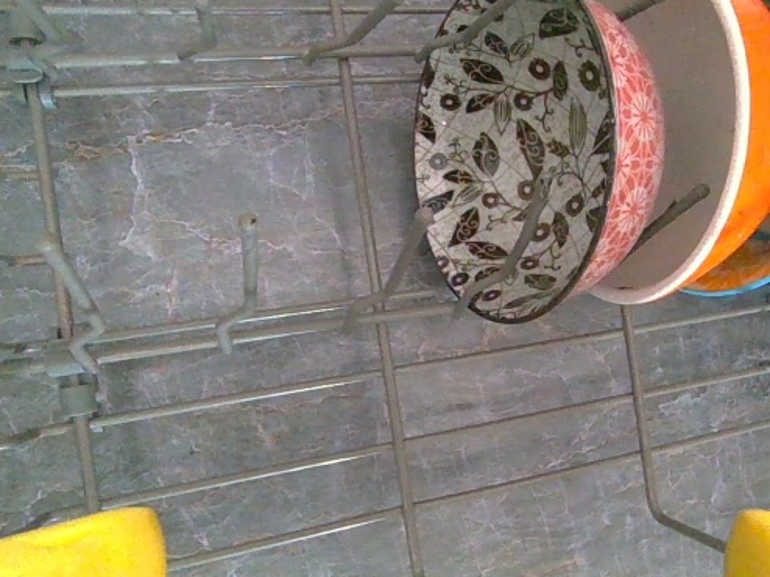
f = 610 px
If you stood in front of the camera facing into its lens, which hand would be on the side of the black-and-white leaf-patterned bowl at pixel (513, 113): left or right?
Answer: Left
Would lifting the rack at pixel (22, 80) straight up in the picture leave it on the left side of the image?
Answer: Yes
If the rack at pixel (22, 80) gets towed away from the middle of the image, which side goes first, right or left?
Answer: Left
